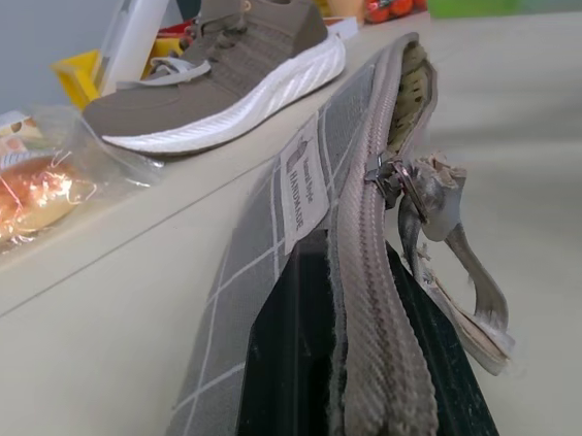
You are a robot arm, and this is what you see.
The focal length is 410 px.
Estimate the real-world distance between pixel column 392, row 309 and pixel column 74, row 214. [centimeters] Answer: 29.2 centimeters.
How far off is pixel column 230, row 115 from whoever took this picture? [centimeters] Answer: 34.3 centimeters.
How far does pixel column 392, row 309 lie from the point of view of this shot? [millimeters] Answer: 60 millimeters.
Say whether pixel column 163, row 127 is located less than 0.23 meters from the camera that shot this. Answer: No.
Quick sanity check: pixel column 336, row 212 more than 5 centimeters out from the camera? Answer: Yes.
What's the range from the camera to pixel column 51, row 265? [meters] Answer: 0.251 meters.
